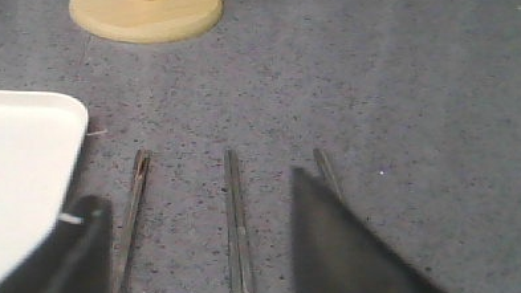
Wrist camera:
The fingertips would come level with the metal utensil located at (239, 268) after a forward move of 200 mm.
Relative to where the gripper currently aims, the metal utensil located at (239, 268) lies 21 mm right and 163 mm down.
